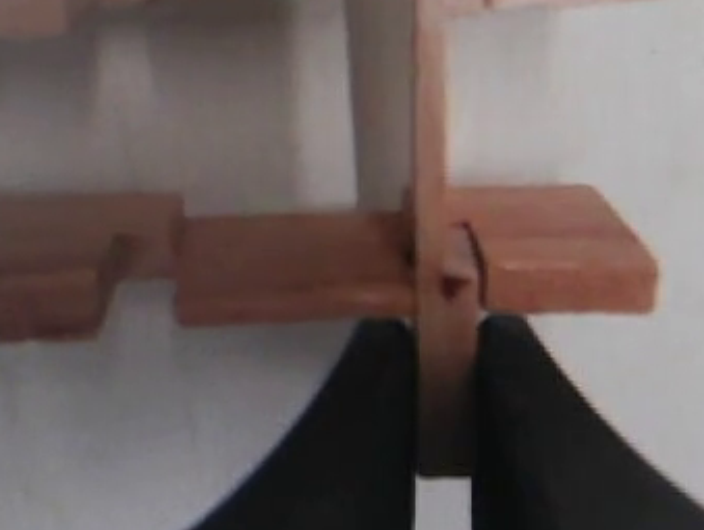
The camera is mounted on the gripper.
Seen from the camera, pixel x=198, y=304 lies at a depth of 11.0 centimeters.
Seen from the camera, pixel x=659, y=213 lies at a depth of 14.2 centimeters.
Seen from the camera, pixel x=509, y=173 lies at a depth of 13.6 centimeters.
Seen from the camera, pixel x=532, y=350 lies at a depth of 10.7 centimeters.
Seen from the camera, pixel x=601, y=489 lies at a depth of 8.0 centimeters.
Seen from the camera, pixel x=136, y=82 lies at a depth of 12.3 centimeters.
